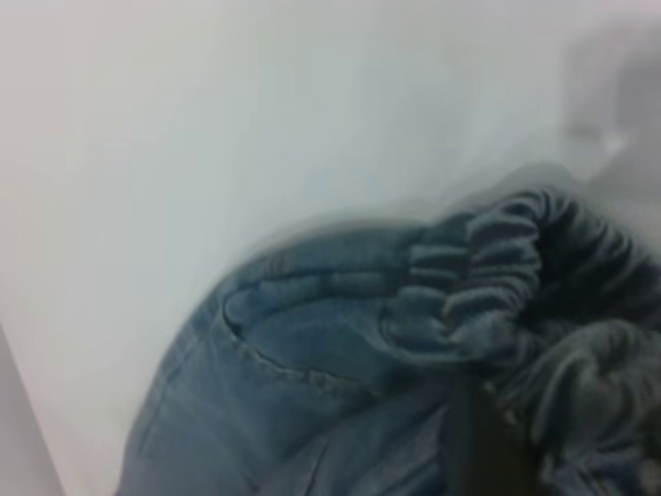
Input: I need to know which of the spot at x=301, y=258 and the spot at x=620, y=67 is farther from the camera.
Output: The spot at x=301, y=258 lies farther out.
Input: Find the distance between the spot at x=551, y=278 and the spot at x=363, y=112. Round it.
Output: Somewhere around 2 inches.
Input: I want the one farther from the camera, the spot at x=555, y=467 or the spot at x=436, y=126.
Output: The spot at x=436, y=126 is farther.
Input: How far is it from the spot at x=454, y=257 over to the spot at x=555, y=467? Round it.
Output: My estimate is 3 inches.
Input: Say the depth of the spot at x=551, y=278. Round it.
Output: That's 6 inches.
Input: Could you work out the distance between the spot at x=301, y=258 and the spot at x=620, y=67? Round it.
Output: Looks like 4 inches.
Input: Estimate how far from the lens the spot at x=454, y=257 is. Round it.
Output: Estimated at 6 inches.
